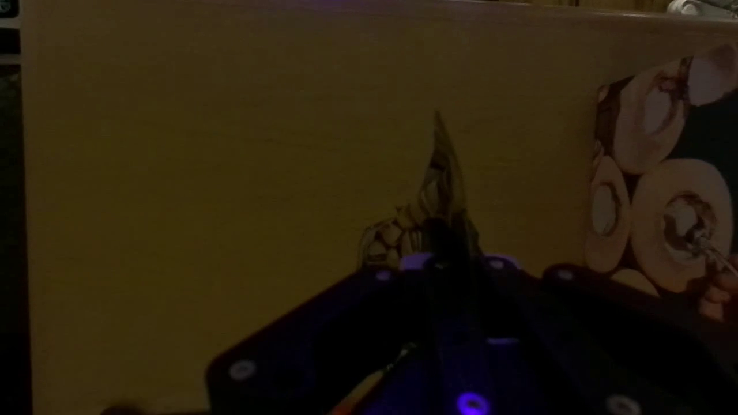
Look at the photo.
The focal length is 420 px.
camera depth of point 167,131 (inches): 15.4
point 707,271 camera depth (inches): 11.5
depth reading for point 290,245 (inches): 16.1
